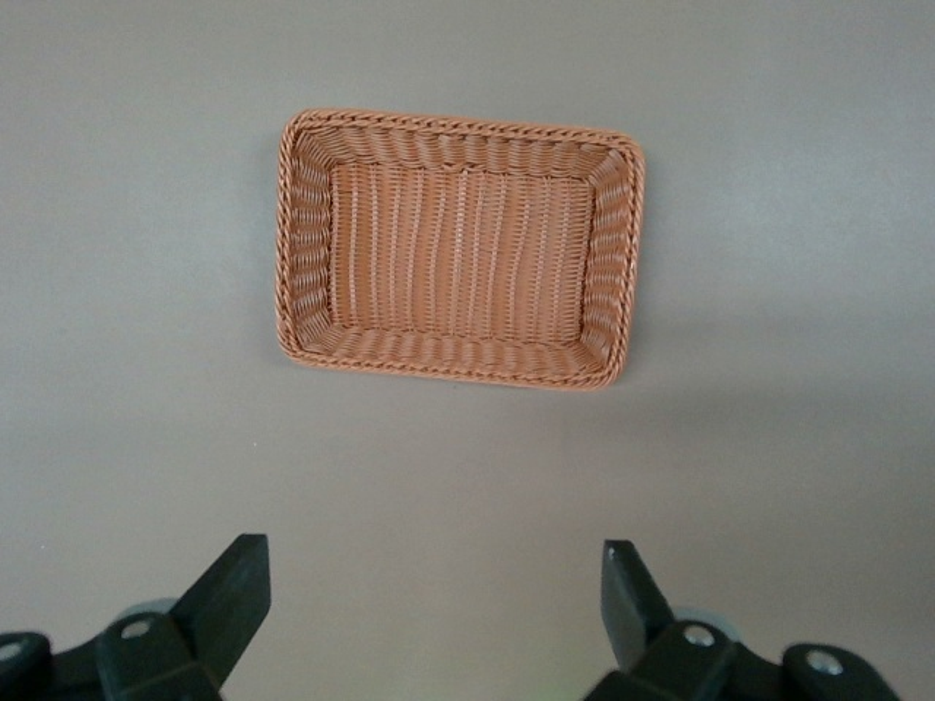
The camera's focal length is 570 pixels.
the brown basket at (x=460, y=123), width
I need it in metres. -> 0.247 metres.
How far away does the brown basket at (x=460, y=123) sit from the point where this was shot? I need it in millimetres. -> 527 millimetres.
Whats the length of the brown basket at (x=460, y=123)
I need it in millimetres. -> 348 millimetres.
